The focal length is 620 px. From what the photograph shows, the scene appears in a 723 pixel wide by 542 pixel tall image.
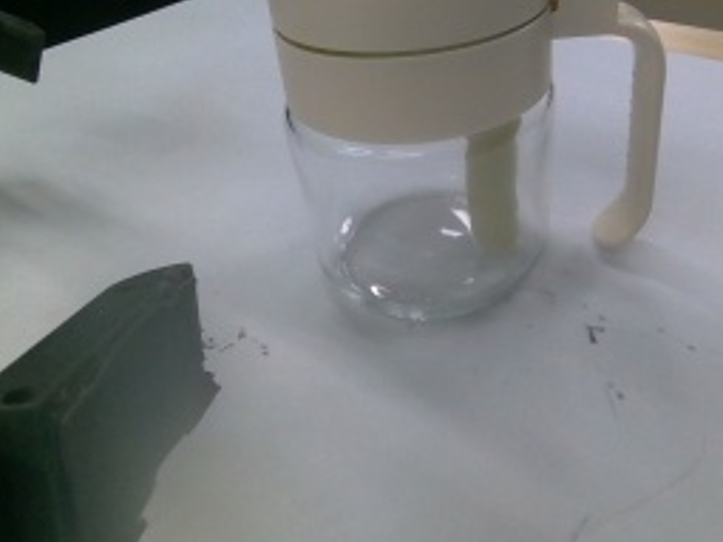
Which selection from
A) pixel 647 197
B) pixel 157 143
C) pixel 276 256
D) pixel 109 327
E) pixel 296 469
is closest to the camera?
pixel 109 327

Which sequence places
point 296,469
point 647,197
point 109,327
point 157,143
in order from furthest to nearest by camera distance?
point 157,143
point 647,197
point 296,469
point 109,327

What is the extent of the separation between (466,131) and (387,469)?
0.303ft

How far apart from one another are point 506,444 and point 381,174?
8.2cm

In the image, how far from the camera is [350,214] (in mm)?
189

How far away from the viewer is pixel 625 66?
32.7 cm

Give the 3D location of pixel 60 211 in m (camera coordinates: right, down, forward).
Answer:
(-0.138, -0.028, 0.296)

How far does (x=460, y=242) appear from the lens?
191 mm

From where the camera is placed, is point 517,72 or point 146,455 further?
point 517,72

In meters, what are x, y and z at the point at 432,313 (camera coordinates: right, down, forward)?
(0.024, 0.014, 0.207)

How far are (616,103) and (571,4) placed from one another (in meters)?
0.159

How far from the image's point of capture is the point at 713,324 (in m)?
0.186

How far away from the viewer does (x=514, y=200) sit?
0.612 ft

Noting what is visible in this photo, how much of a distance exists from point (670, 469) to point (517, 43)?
116mm

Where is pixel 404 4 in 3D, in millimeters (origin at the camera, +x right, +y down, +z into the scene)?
(10, -61, 137)

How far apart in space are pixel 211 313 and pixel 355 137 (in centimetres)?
9.7

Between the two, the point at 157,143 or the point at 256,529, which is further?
the point at 157,143

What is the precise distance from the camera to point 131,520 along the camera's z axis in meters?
0.068

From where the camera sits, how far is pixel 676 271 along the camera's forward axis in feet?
0.674

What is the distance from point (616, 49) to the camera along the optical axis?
346 mm

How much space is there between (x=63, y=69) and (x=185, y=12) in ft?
0.383

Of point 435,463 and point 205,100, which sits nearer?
point 435,463

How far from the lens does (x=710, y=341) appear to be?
181 mm
